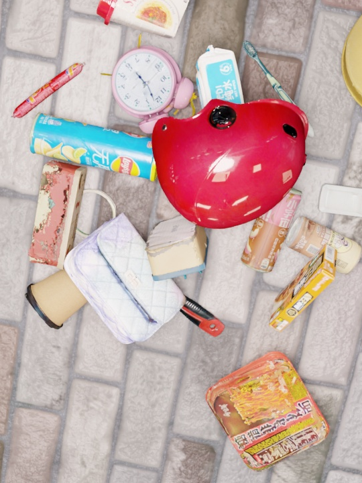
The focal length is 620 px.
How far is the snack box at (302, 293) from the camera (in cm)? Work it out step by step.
Edge pixels: (269, 322), (335, 256)
True size across the line of sight ~ 15.5 cm
Apparent size = sqrt((335 - 269)**2 + (322 - 256)**2) = 93 px
Depth = focal length * true size / apparent size = 620 * 15.5 / 93 = 103.3 cm
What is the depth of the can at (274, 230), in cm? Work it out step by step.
Edge pixels: (291, 189), (257, 271)
True size across the line of sight ~ 14.8 cm
Apparent size = sqrt((291 - 257)**2 + (271 - 189)**2) = 89 px
Depth = focal length * true size / apparent size = 620 * 14.8 / 89 = 103.1 cm
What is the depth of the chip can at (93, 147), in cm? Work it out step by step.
Edge pixels: (31, 133), (155, 161)
True size across the line of sight ~ 20.9 cm
Apparent size = sqrt((155 - 31)**2 + (161 - 133)**2) = 127 px
Depth = focal length * true size / apparent size = 620 * 20.9 / 127 = 102.0 cm
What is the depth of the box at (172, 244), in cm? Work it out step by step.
Edge pixels: (177, 216), (177, 277)
True size across the line of sight ~ 9.7 cm
Apparent size = 277 - 216 = 61 px
Depth = focal length * true size / apparent size = 620 * 9.7 / 61 = 98.6 cm
